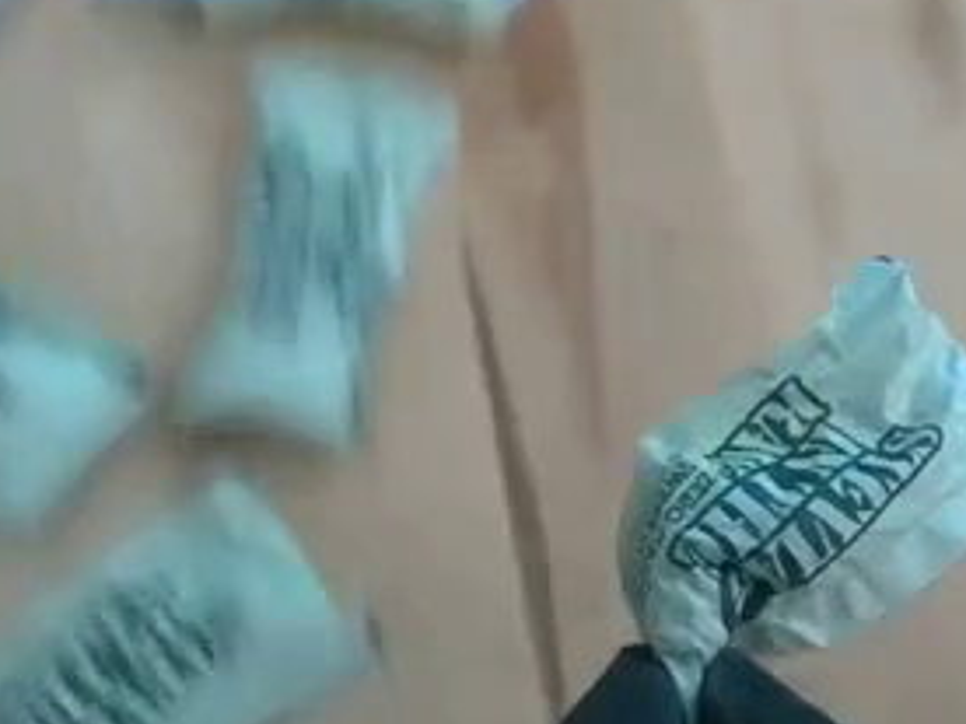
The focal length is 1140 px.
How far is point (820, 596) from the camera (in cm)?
10.7
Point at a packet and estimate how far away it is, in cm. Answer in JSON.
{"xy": [351, 124], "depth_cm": 16.5}
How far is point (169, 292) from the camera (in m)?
0.160
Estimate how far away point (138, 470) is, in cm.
15.1
